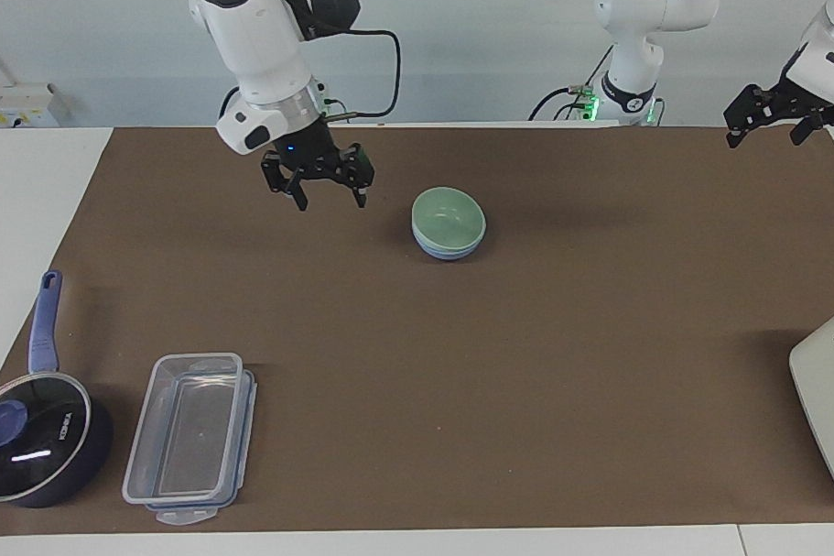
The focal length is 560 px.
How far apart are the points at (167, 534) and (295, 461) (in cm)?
18.5
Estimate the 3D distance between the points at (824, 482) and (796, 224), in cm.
49.2
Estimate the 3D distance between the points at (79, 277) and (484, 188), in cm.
76.2
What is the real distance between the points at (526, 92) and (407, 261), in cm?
112.4
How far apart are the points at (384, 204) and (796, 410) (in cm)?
79.7
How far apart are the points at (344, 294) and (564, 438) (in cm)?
43.9
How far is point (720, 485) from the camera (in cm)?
82.2
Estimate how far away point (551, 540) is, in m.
0.776
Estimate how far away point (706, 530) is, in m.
0.785
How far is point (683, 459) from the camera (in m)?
0.844
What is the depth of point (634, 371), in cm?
92.5
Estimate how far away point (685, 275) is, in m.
1.030
